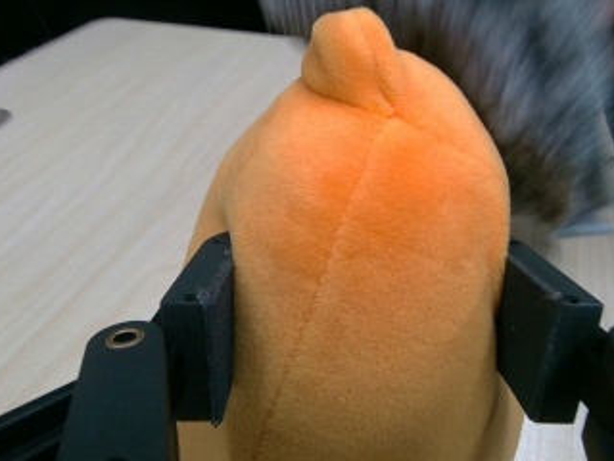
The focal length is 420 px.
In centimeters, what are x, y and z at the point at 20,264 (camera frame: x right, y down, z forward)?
(-17.2, 2.0, 25.3)

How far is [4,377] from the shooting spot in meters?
0.202

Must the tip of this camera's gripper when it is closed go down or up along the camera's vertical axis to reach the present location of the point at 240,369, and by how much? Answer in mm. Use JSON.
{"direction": "down", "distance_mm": 21}

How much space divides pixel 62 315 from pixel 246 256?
18.8 cm

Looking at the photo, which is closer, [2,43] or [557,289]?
[557,289]

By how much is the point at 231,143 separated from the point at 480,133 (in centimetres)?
26.5

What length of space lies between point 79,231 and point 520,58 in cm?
26.1

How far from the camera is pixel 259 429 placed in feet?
0.258

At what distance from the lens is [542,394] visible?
72mm

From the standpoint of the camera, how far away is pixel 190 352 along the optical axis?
0.071 m

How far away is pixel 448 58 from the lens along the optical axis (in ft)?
0.362

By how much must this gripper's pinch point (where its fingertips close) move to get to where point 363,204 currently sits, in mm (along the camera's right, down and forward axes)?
(-4, -11, -33)

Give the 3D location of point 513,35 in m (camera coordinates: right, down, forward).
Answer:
(0.060, -0.056, 0.117)

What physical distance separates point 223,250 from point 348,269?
0.026m

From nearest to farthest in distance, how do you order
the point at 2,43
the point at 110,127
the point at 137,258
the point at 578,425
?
1. the point at 578,425
2. the point at 137,258
3. the point at 110,127
4. the point at 2,43

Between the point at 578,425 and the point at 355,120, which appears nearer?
the point at 355,120

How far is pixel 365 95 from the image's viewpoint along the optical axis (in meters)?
0.085

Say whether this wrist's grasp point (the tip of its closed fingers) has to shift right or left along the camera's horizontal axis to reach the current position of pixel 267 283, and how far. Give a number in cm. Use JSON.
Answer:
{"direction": "left", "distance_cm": 2.2}

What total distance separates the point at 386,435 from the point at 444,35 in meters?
0.091

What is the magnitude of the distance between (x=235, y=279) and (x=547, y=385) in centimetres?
6.1

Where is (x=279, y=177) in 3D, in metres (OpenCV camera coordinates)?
(-0.006, -0.011, 0.084)

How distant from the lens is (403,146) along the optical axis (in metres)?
0.082

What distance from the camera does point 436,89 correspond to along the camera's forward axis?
0.086 m

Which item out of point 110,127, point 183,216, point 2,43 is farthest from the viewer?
point 2,43

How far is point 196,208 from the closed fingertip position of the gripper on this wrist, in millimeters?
188

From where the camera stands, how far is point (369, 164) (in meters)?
0.081

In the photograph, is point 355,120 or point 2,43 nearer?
point 355,120
